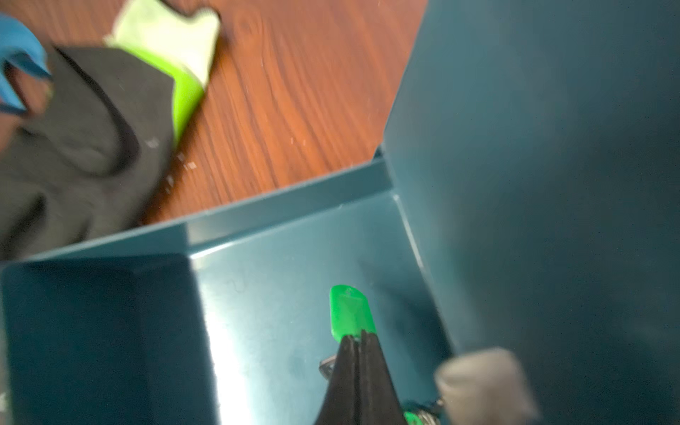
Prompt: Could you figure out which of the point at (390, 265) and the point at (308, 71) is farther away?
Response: point at (308, 71)

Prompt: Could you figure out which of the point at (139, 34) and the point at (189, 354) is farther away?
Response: point at (139, 34)

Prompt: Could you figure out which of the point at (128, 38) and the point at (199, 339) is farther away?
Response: point at (128, 38)

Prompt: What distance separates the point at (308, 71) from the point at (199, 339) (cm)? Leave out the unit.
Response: 23.3

